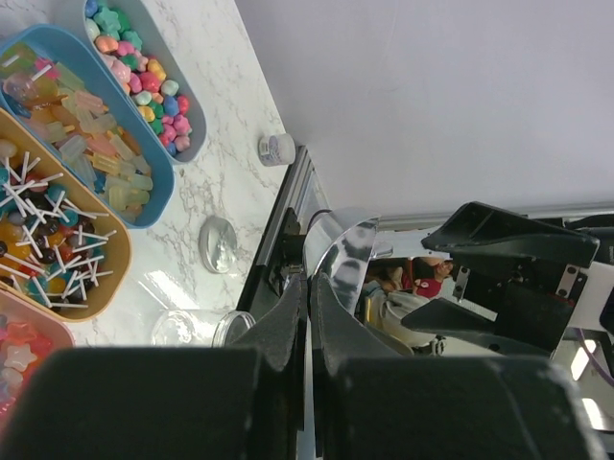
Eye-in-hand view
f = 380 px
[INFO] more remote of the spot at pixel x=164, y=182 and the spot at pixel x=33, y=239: The spot at pixel x=164, y=182.
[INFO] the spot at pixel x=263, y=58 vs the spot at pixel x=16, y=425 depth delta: 77.5 cm.
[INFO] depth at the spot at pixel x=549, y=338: 30.1 cm.
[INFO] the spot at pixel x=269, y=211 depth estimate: 75.2 cm.
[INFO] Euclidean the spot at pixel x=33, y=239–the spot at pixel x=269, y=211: 47.8 cm.
